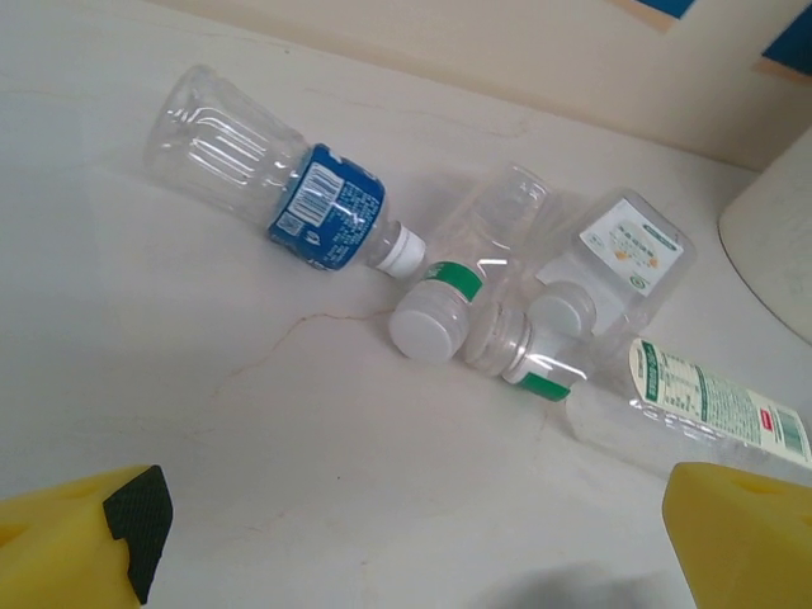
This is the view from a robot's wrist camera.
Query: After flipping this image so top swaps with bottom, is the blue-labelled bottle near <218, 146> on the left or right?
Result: Left
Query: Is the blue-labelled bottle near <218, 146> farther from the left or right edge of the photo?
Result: Right
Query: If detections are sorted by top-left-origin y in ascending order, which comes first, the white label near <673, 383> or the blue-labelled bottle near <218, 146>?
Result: The blue-labelled bottle
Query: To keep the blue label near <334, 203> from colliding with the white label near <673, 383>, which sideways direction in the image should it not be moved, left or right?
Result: Right
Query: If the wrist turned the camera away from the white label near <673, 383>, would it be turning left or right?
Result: Left
